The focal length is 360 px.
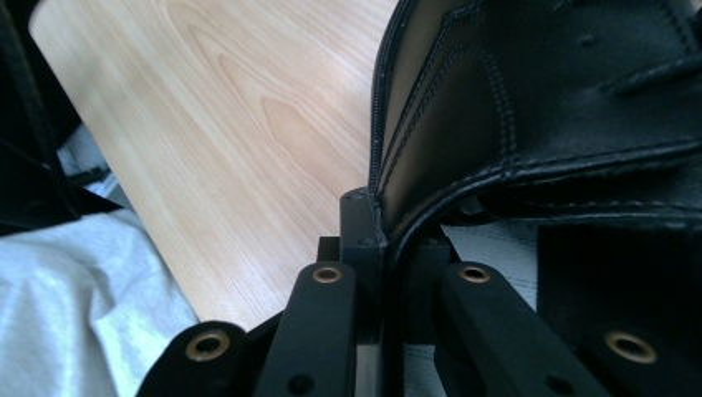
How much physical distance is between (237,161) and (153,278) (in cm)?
9.8

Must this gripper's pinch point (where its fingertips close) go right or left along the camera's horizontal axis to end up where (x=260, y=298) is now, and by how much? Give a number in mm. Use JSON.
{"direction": "left", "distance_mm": 61}

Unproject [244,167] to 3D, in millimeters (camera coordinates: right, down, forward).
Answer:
(-69, -21, 235)

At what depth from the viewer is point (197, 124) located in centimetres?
25.9

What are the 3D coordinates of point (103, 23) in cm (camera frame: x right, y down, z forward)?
(-22.6, -16.2, 32.8)

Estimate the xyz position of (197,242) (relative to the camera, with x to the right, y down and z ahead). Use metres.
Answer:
(-0.100, 0.029, 0.238)

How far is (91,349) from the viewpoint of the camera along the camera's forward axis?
0.704 ft

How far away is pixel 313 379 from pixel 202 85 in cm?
26.2

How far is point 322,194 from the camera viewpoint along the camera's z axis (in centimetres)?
21.1

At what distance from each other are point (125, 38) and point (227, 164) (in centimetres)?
17.8

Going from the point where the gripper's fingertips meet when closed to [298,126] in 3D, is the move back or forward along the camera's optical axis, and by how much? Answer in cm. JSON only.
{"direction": "forward", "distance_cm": 11.4}

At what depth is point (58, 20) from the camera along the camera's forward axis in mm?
357

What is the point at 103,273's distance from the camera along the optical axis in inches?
10.62

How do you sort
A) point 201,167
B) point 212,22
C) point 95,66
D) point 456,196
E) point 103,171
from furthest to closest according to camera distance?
point 103,171
point 95,66
point 212,22
point 201,167
point 456,196

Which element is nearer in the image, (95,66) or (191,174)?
(191,174)

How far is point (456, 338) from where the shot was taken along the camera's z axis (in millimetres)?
68

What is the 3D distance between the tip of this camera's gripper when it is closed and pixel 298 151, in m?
0.123

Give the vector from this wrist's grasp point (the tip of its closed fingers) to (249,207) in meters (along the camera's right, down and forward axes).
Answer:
(-0.073, -0.003, 0.116)

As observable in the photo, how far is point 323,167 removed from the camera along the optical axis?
21.4 centimetres

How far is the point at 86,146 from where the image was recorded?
4.211 feet

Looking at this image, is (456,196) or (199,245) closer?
(456,196)

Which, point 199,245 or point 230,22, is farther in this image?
point 230,22

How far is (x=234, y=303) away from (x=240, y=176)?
3.17 inches

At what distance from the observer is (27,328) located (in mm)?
219

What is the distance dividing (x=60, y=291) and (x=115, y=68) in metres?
0.189

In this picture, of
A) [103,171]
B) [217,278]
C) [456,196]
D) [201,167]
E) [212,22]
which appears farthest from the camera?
[103,171]
